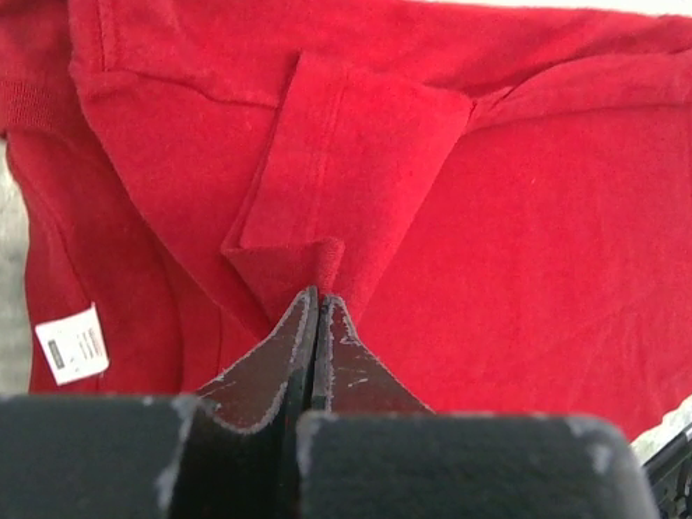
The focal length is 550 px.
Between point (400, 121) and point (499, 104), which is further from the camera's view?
point (499, 104)

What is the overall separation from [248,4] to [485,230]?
0.665 ft

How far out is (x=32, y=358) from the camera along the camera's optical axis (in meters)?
0.220

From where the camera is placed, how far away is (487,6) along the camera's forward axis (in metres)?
0.360

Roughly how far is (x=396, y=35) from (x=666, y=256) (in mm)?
363

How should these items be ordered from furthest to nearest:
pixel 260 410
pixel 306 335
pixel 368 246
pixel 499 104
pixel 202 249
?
1. pixel 499 104
2. pixel 368 246
3. pixel 202 249
4. pixel 306 335
5. pixel 260 410

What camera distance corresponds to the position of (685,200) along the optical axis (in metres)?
0.536

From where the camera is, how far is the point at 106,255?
21.9 centimetres

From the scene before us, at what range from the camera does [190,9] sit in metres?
0.242

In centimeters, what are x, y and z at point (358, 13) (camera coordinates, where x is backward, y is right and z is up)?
(-29.3, 0.7, 13.4)

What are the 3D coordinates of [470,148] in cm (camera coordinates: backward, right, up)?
(-35.3, 8.1, 7.2)

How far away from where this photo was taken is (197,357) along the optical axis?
9.84 inches

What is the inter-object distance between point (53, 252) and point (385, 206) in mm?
146

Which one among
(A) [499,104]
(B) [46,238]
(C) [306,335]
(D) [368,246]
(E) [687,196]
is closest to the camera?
(C) [306,335]

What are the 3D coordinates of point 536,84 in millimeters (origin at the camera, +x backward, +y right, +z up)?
(-367, 129, 119)

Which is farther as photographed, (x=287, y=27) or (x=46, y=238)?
(x=287, y=27)

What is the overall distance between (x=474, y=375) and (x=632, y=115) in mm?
279

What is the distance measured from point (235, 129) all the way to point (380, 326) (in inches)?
5.49

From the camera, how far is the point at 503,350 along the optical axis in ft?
1.247

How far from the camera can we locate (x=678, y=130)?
522mm

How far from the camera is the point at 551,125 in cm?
40.0

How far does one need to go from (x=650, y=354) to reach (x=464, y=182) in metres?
0.286
